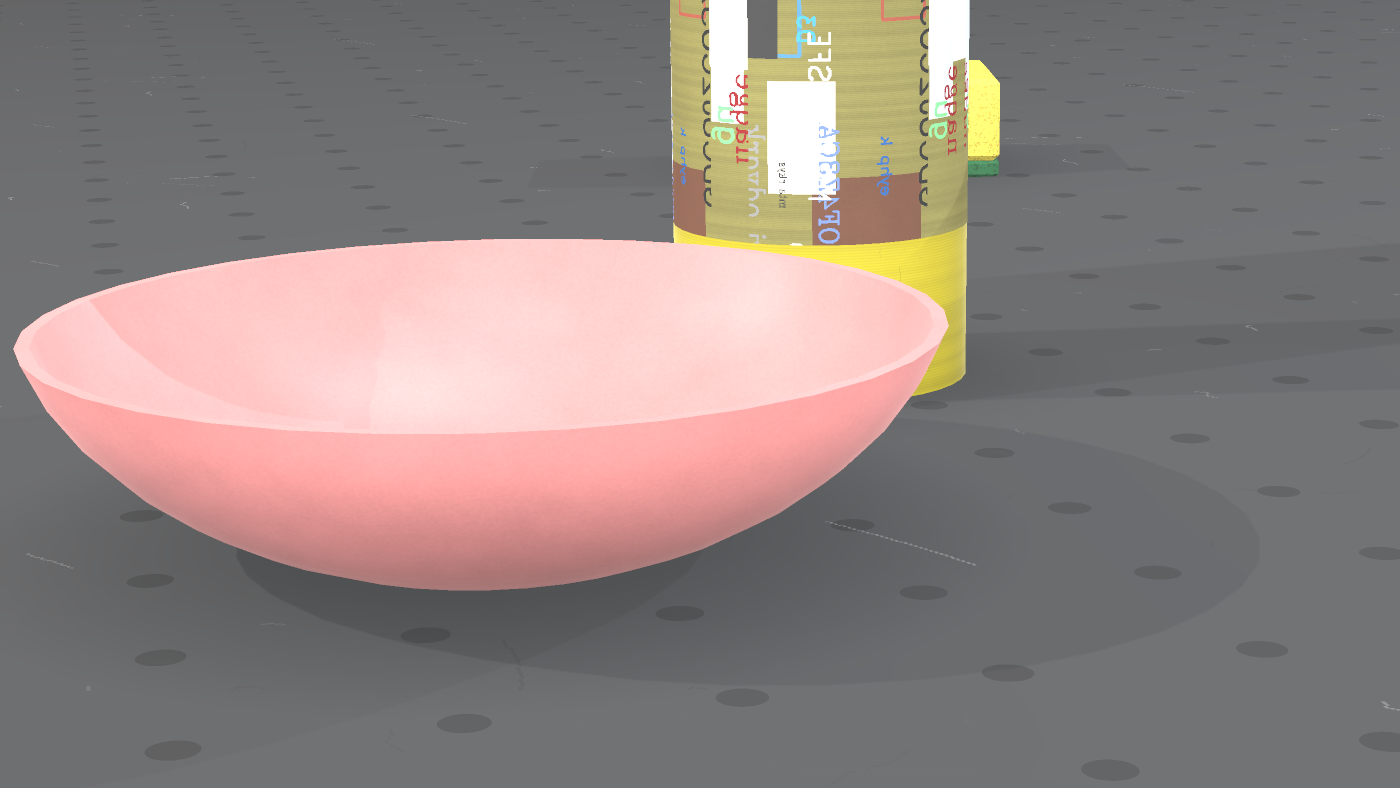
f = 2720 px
Pick the nearer of the bowl at <483, 371> and the spot at pixel <236, 445>.
=> spot at pixel <236, 445>
Pick the nearer of the spot at pixel <830, 443> and the spot at pixel <849, 154>.
=> spot at pixel <830, 443>
Could you estimate how far the spot at pixel <143, 333> is from the camera (centimeters)? Number only.
=> 60.1
What's the as-the-crow-flies distance from the spot at pixel <143, 333> to the bowl at <483, 371> (centimeters)? Number only.
=> 8.2
The spot at pixel <860, 6> is how far from the camera (centimeters)? Number only.
=> 65.5
How far does the camera sit from the spot at pixel <155, 294> (centimeters)? Number only.
=> 60.8
For this image, determine the depth of the spot at pixel <537, 336>. I need it in centimeters. Number only.
=> 64.3
